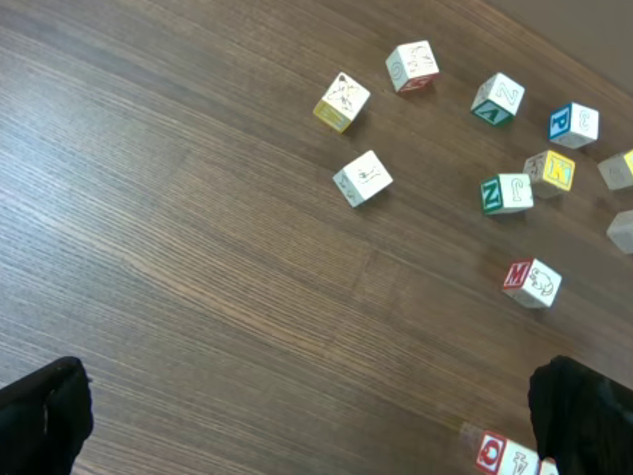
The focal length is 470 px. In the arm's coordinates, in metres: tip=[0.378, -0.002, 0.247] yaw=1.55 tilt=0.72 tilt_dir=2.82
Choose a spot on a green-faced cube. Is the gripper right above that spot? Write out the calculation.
Green-faced cube: at (500, 93)
Going straight down, the gripper lands at: (225, 338)
Offset right in the image ≈ 0.223 m
Offset up in the image ≈ 0.208 m
Image right, in the arm's axes = (cos(yaw), sin(yaw)) = (cos(1.55), sin(1.55)) = (0.021, 1.000)
Image up, in the arm's axes = (-sin(yaw), cos(yaw)) = (-1.000, 0.021)
Move = offset right · image right + offset up · image up = 0.223 · (0.021, 1.000) + 0.208 · (-1.000, 0.021) = (-0.203, 0.227) m
New position = tip + move = (0.378, -0.002) + (-0.203, 0.227) = (0.175, 0.225) m
Distance to move = √((-0.203)² + 0.227²) = 0.305 m
Lined up (within 0.02 m)? 0.305 ≥ 0.02, so no
